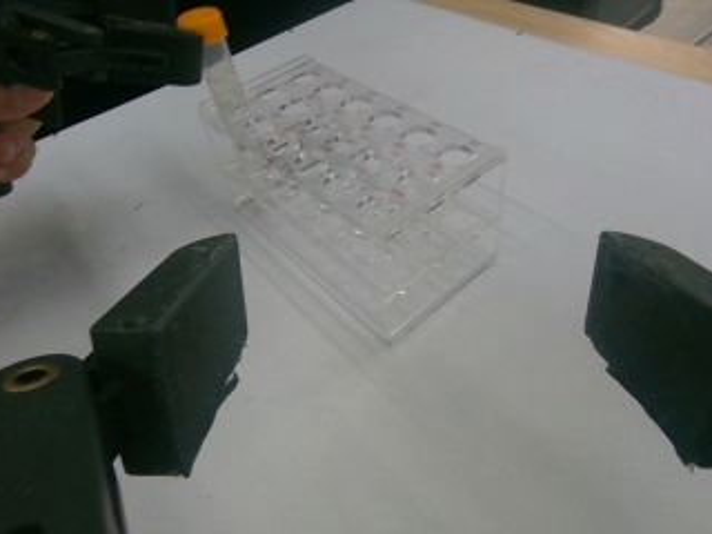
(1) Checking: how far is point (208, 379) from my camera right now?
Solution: 0.083 m.
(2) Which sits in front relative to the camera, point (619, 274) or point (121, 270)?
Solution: Point (619, 274).
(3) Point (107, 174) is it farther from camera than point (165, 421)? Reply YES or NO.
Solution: YES.
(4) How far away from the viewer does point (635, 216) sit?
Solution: 0.271 m.
